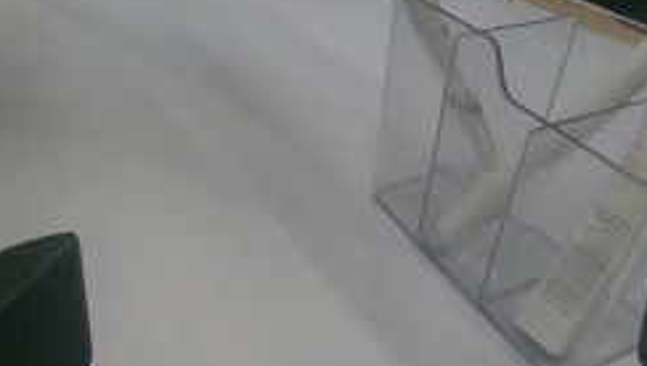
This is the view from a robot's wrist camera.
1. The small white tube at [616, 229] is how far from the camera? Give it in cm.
16.3 cm
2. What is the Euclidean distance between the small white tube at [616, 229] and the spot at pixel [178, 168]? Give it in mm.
204 mm
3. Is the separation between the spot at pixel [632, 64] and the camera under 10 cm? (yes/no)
no
